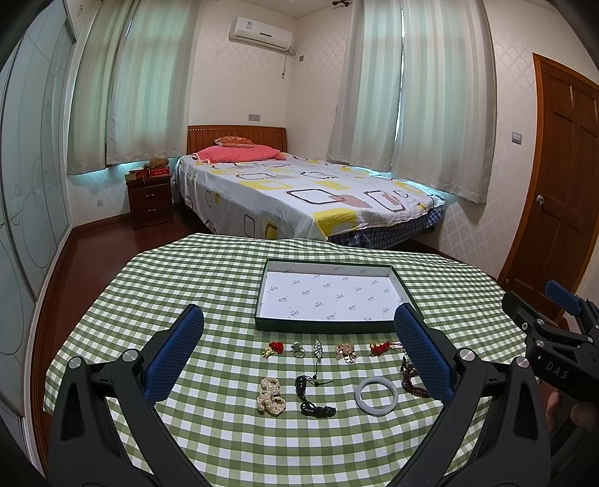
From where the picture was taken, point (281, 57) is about 242 cm away.
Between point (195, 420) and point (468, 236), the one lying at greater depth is point (468, 236).
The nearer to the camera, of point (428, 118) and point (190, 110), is point (428, 118).
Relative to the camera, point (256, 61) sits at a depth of 226 cm.
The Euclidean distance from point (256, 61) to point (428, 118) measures 221 cm.
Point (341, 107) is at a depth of 208 cm.
